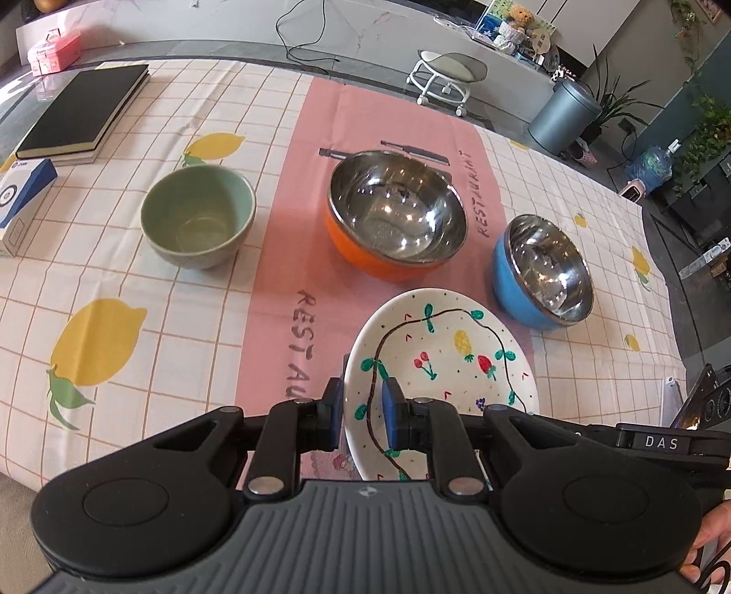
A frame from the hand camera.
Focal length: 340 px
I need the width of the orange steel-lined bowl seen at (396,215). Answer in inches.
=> 4.8 in, roughly.
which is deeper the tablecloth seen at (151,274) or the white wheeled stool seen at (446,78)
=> The white wheeled stool, I'd say.
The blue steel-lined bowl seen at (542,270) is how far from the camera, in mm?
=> The camera is 345 mm from the blue steel-lined bowl seen at (542,270).
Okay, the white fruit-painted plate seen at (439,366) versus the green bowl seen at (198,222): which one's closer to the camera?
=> The closer one is the white fruit-painted plate.
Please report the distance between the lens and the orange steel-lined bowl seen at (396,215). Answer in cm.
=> Somewhere near 31.3 cm.
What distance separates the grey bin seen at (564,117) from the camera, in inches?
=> It's roughly 51.8 in from the lens.
